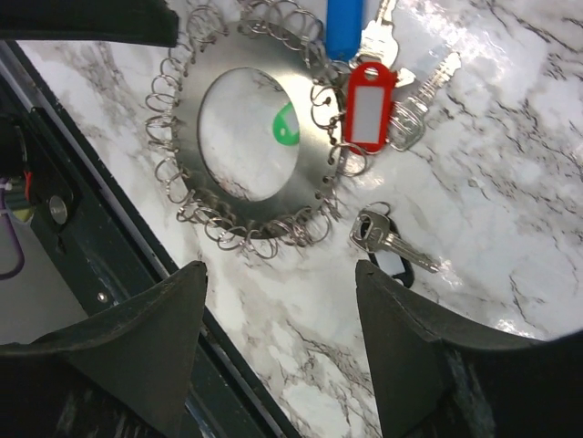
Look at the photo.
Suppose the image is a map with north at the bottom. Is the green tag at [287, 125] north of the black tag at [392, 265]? no
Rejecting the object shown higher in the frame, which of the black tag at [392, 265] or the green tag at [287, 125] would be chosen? the black tag
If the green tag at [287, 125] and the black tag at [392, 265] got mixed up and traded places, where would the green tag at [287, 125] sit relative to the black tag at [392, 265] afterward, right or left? right
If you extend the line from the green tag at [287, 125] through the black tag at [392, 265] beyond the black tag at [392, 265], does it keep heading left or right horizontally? right
